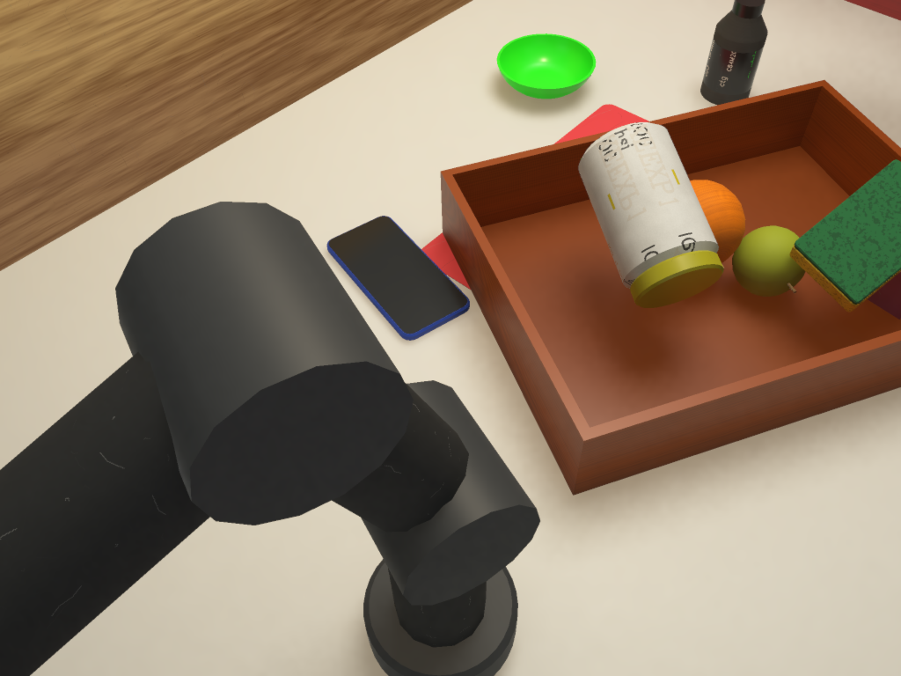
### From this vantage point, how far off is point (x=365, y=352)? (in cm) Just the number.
25.2

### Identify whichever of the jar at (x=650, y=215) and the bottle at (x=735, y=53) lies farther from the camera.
bottle

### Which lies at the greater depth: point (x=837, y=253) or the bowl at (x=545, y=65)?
bowl at (x=545, y=65)

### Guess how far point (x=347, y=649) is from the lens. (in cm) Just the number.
54.6

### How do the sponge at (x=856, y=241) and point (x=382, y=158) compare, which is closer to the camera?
sponge at (x=856, y=241)

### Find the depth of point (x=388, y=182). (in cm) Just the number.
84.5

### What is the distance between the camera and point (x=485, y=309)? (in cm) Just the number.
71.7

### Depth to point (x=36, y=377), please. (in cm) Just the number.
69.4

